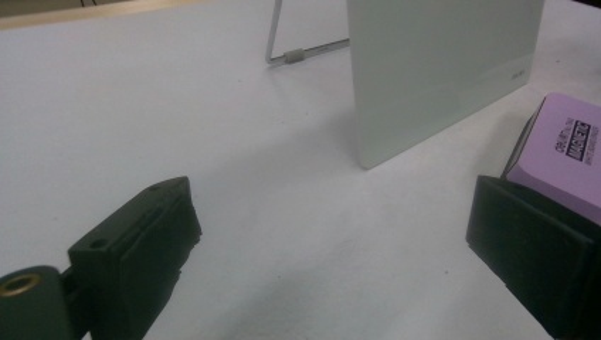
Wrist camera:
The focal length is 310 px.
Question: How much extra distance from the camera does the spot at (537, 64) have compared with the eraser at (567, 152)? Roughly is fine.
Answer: 138 mm

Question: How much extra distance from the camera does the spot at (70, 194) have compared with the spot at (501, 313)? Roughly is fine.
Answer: 29 mm

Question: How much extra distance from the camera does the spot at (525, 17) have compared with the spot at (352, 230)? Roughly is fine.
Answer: 79 mm

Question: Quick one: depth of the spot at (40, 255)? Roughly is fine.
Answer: 146 mm

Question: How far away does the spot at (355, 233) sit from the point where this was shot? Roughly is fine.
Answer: 167 mm

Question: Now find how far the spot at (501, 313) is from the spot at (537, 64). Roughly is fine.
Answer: 295 mm

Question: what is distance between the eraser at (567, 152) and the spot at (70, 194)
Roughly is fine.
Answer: 290 mm

